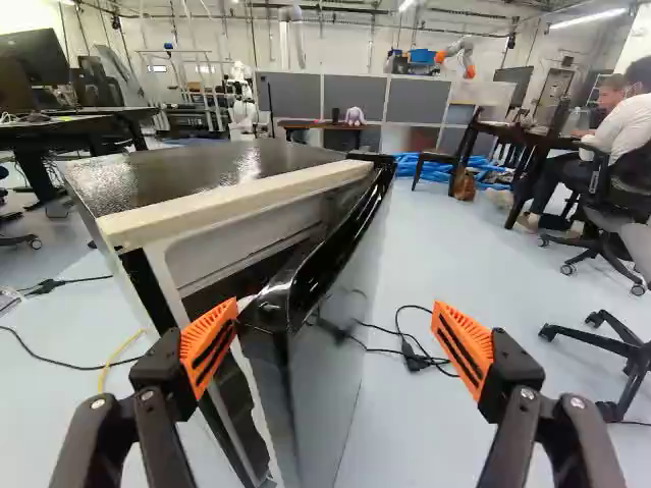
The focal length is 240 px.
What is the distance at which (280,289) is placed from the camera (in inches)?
7.25

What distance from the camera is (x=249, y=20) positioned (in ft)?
17.462

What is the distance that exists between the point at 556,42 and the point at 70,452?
914.7 centimetres

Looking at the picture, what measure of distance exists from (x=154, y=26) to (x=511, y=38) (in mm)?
7993

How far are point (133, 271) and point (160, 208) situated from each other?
7.0cm

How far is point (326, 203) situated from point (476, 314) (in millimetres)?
1119

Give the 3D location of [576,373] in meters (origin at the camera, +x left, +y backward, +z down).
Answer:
(-1.050, -0.925, 0.542)

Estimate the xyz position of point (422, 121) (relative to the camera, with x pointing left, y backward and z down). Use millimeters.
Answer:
(-1387, -3489, -1744)

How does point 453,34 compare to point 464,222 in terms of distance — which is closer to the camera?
point 464,222

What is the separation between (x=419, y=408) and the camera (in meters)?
0.811

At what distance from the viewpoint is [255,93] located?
2723 mm

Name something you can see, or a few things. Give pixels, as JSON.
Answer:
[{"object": "door", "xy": [331, 372]}]

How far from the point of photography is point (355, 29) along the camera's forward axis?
19.989 ft

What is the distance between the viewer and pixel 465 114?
348.3 cm

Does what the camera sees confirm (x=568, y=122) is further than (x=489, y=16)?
No

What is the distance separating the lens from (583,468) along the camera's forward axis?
0.070 metres

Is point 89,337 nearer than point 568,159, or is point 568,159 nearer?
point 89,337

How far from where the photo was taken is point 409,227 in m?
2.104
